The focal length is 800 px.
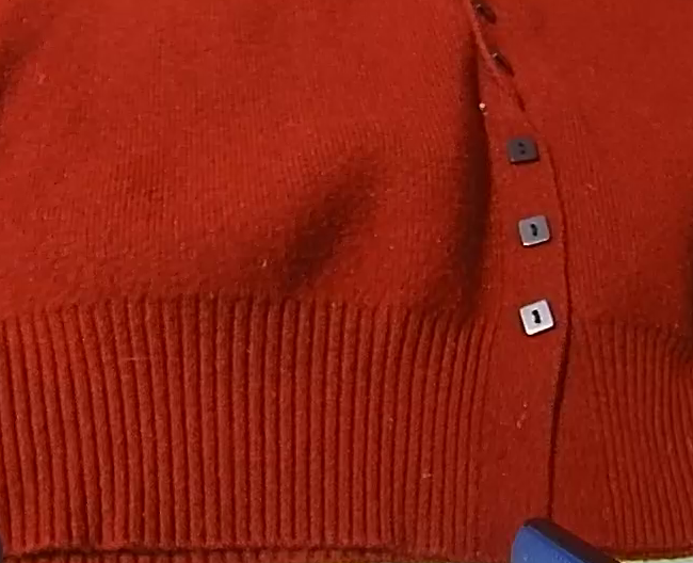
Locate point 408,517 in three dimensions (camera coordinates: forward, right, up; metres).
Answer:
(0.194, 0.016, -0.059)

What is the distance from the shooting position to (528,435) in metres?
0.210

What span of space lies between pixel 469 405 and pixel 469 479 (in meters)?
0.020

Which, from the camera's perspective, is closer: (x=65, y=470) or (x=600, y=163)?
(x=65, y=470)

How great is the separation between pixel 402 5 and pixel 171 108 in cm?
9.6

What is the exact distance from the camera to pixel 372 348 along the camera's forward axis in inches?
8.37

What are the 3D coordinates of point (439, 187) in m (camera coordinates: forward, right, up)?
(0.228, 0.027, 0.027)

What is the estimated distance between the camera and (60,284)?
0.673 feet

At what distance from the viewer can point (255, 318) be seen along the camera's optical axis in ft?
0.681

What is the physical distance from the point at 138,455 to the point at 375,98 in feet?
0.438

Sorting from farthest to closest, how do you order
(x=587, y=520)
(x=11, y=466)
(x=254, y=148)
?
(x=254, y=148) → (x=587, y=520) → (x=11, y=466)

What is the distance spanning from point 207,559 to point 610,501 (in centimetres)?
11.1

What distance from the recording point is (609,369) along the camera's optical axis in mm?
224

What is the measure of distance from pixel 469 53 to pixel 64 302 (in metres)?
0.155

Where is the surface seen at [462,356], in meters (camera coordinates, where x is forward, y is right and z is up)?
(0.217, 0.032, -0.020)

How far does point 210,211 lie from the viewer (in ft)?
0.709

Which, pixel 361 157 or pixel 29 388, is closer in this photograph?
pixel 29 388

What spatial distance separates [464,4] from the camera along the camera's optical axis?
0.921 feet

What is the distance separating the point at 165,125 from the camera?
240mm

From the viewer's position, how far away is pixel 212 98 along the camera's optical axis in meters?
0.250

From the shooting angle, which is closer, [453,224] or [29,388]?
[29,388]

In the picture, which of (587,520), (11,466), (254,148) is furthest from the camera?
(254,148)

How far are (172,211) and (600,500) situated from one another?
0.144m
